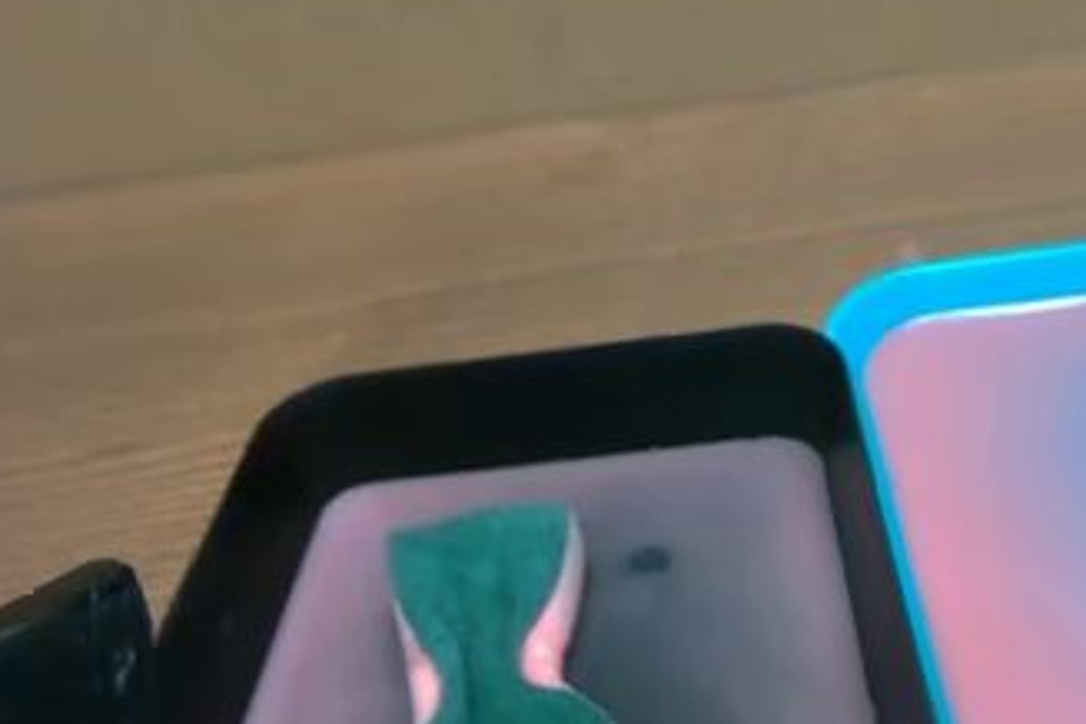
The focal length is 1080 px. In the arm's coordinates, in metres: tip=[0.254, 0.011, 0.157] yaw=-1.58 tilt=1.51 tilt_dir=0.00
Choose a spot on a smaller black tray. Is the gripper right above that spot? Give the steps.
Smaller black tray: at (273, 466)
Spot straight below the gripper: below the image
Offset right in the image ≈ -0.148 m
Offset up in the image ≈ 0.196 m
Image right, in the arm's axes = (cos(yaw), sin(yaw)) = (cos(-1.58), sin(-1.58)) = (-0.009, -1.000)
Image up, in the arm's axes = (-sin(yaw), cos(yaw)) = (1.000, -0.009)
Move = offset right × image right + offset up × image up = -0.148 × (-0.009, -1.000) + 0.196 × (1.000, -0.009) = (0.197, 0.146) m
Goal = tip + move = (0.254, 0.011) + (0.197, 0.146) = (0.451, 0.157) m
Distance to move = √(0.197² + 0.146²) = 0.245 m
Lined up (within 0.02 m)? 0.245 ≥ 0.02, so no
